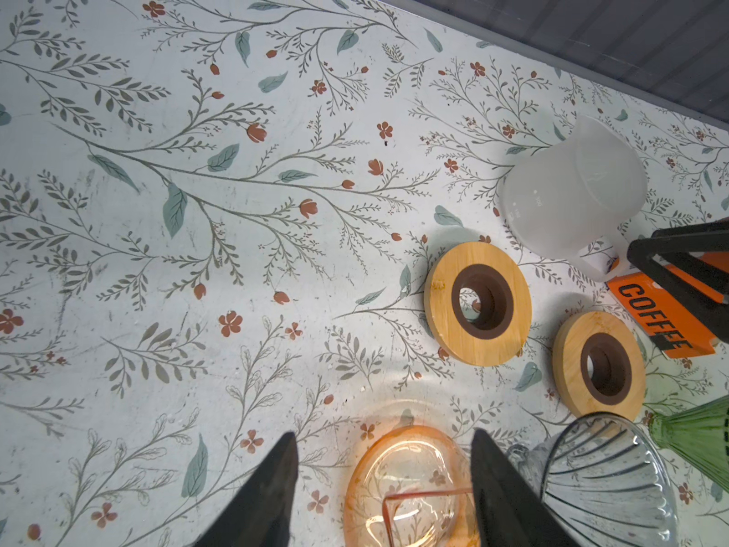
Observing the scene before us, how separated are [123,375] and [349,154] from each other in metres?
0.23

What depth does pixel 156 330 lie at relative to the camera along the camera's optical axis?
22.3 centimetres

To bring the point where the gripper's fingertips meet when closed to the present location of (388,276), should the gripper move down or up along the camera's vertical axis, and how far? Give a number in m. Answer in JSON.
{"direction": "up", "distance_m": 0.048}

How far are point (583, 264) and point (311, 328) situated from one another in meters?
0.29

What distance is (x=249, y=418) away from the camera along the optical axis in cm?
22.5

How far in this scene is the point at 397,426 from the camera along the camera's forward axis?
24.7cm

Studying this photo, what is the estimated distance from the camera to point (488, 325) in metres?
0.26

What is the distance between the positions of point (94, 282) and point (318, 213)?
161mm

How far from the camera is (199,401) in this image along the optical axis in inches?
8.67

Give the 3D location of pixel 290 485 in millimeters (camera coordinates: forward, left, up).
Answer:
(89, 21, -56)

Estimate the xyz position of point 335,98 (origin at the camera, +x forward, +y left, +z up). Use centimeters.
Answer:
(29.3, 2.7, 15.5)

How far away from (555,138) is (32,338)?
0.49 metres

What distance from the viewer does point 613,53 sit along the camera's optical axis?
39.8 centimetres

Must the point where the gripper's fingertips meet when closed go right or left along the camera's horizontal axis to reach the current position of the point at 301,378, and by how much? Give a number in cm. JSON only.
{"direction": "left", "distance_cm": 5.2}

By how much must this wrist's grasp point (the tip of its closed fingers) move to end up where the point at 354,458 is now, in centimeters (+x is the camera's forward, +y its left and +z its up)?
(14.1, 1.2, -8.0)

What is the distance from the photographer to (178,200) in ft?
0.80

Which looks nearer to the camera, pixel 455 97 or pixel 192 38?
pixel 192 38

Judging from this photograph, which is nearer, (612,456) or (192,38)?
(612,456)

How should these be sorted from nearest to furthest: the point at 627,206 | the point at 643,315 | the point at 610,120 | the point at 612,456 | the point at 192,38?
the point at 612,456, the point at 627,206, the point at 192,38, the point at 643,315, the point at 610,120

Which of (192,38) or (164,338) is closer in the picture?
(164,338)

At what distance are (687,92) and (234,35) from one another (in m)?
0.63

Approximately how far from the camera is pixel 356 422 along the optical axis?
0.24 m

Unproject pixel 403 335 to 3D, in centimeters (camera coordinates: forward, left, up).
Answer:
(26.2, -3.5, -5.0)

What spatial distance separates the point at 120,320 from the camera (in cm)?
22.0

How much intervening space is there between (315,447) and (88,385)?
15.2 centimetres

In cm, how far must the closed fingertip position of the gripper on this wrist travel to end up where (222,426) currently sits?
17.0

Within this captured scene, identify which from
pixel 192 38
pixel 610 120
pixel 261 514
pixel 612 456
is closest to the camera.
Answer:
pixel 261 514
